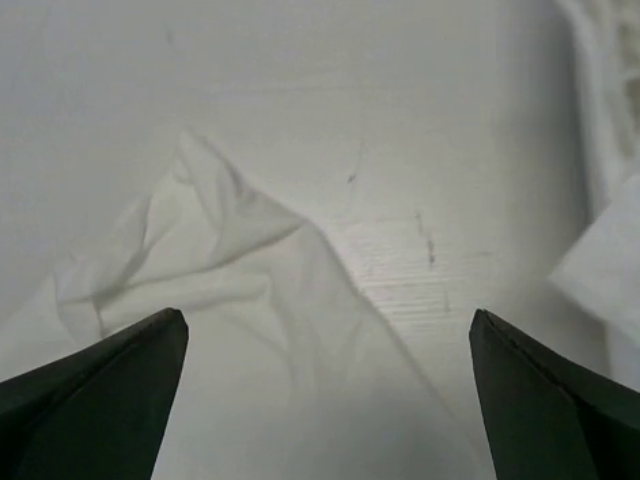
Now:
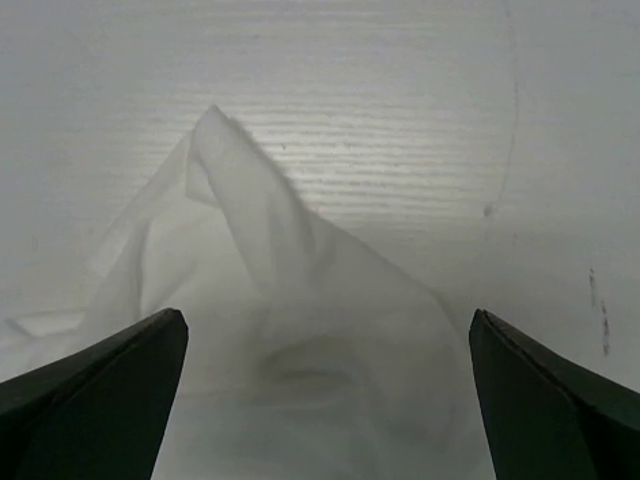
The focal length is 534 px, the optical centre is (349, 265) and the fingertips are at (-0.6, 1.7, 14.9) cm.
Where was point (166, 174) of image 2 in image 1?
[161, 165]
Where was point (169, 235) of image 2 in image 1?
[163, 201]
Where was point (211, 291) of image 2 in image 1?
[187, 234]
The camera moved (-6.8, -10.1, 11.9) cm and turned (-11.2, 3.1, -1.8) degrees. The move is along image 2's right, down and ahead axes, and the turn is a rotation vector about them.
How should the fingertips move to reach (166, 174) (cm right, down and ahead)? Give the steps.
Match in image 1: (161, 165)
Lens distortion: small
With the camera's turn undone = (161, 165) rotated by (11.2, -3.1, 1.8) degrees = (120, 41)
Disparity in y = 41 - 174 = -133 px
Pixels from centre = 41 - 265 = -224 px
Depth = (focal length * move down - pixels from centre * move ahead) / disparity = (534 * (-10.1) - (-224) * 11.9) / (-133) = (-5393.4 - (-2665.6)) / (-133) = -2727.8 / (-133) = 20.5 cm
Right of the camera = (x - centre x) * depth / focal length = (166 - 349) * 20.5 / 534 = -7.0 cm
Down from the camera = (y - centre y) * depth / focal length = (174 - 265) * 20.5 / 534 = -3.5 cm
Offset = (right, down, depth) - fingertips = (-7.0, -3.5, 20.5) - (-0.6, 1.7, 14.9) = (-6.4, -5.2, 5.6) cm
Is that point where the fingertips would close? no
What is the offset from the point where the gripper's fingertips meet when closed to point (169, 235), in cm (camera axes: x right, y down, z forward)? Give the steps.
Match in image 1: (163, 201)
Lens distortion: small
With the camera's turn undone = (163, 201) rotated by (11.2, -3.1, 1.8) degrees = (124, 82)
Disparity in y = 82 - 235 = -153 px
Pixels from centre = 82 - 265 = -183 px
Depth = (focal length * move down - pixels from centre * move ahead) / disparity = (534 * (-10.1) - (-183) * 11.9) / (-153) = (-5393.4 - (-2177.7)) / (-153) = -3215.7 / (-153) = 21.0 cm
Right of the camera = (x - centre x) * depth / focal length = (169 - 349) * 21.0 / 534 = -7.1 cm
Down from the camera = (y - centre y) * depth / focal length = (235 - 265) * 21.0 / 534 = -1.2 cm
Offset = (right, down, depth) - fingertips = (-7.1, -1.2, 21.0) - (-0.6, 1.7, 14.9) = (-6.5, -2.9, 6.1) cm
Is that point where the fingertips would close? no
